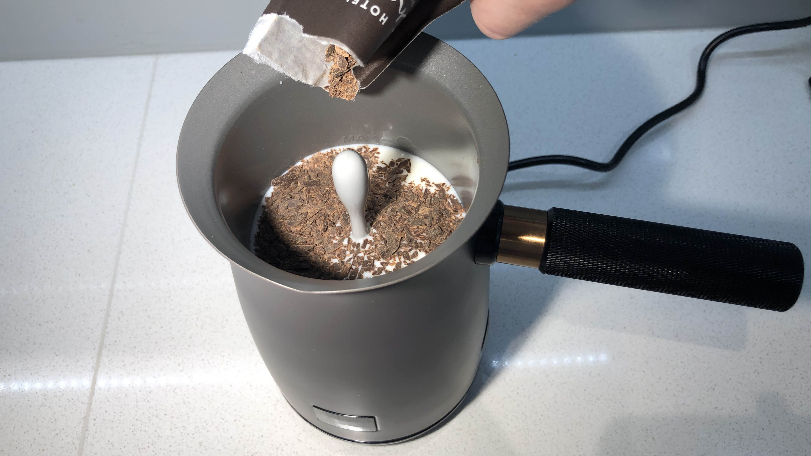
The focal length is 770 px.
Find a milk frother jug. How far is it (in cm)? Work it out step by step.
Location: (444, 292)
Endpoints: (186, 204), (790, 301)
Span in pixels = √((790 − 186)² + (301 − 204)²) = 612 px
True span ≈ 23.2 cm
Distance from the camera = focal length × true span / span in pixels = 770 × 23.2 / 612 = 29.2 cm
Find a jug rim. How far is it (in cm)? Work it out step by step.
Location: (261, 79)
Endpoints: (178, 174), (507, 135)
Span in pixels = √((507 − 178)² + (174 − 135)²) = 331 px
True span ≈ 11.8 cm
Distance from the camera = focal length × true span / span in pixels = 770 × 11.8 / 331 = 27.5 cm
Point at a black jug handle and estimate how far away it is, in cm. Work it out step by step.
Location: (644, 256)
Endpoints: (478, 232), (802, 278)
Span in pixels = √((802 − 478)² + (278 − 232)²) = 327 px
True span ≈ 12.4 cm
Distance from the camera = focal length × true span / span in pixels = 770 × 12.4 / 327 = 29.2 cm
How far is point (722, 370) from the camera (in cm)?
39.3
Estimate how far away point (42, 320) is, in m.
0.42
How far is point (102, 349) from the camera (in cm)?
41.3
